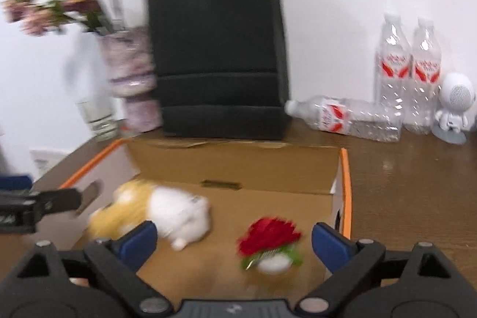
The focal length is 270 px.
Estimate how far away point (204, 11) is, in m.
0.426
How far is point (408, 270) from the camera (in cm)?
6.6
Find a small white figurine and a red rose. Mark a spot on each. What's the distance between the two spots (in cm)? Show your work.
Small white figurine: pixel (454, 106), depth ≈ 39.1 cm
Red rose: pixel (269, 236), depth ≈ 24.2 cm
Difference across the image ≈ 42.7 cm
Depth difference = 39.1 − 24.2 = 14.9 cm
Total distance = √(difference across the image² + depth difference²) = √(42.7² + 14.9²) = 45.2 cm
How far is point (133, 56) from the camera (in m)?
0.515
